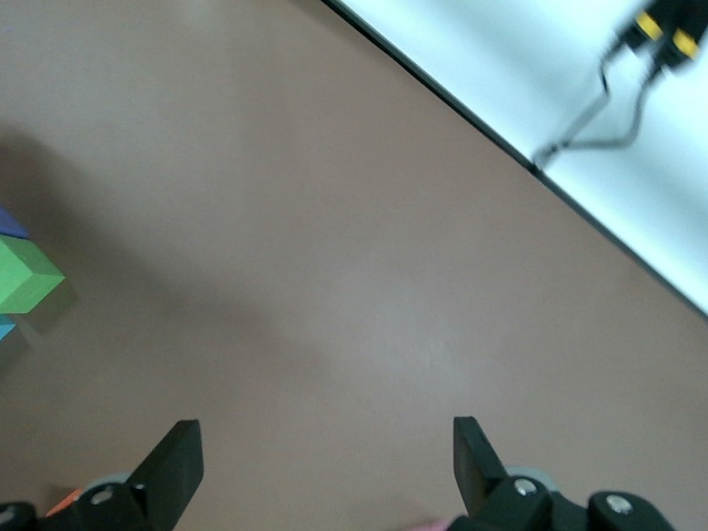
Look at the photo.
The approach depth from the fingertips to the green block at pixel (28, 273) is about 28.6 cm.
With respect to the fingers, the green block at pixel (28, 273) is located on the left.
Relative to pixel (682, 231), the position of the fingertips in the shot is lower.
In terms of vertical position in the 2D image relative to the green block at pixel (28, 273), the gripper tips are further down.
